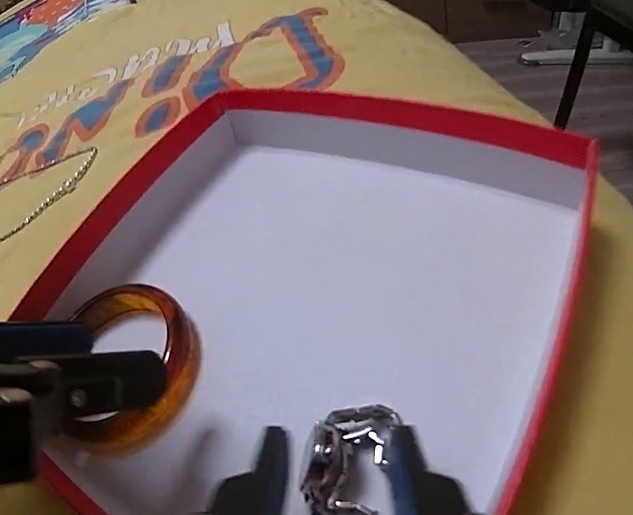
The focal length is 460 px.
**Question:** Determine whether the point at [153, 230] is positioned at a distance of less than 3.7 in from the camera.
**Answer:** no

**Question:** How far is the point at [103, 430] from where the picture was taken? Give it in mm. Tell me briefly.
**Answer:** The z-distance from the camera to the point at [103, 430] is 154 mm.

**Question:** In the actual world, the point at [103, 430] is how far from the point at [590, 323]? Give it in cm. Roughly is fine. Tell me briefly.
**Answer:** Going straight from the point at [103, 430] to the point at [590, 323] covers 19 cm.

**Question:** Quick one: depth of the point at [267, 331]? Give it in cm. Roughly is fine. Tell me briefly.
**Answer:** The estimated depth of the point at [267, 331] from the camera is 18 cm.

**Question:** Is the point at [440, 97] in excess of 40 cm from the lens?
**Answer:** no

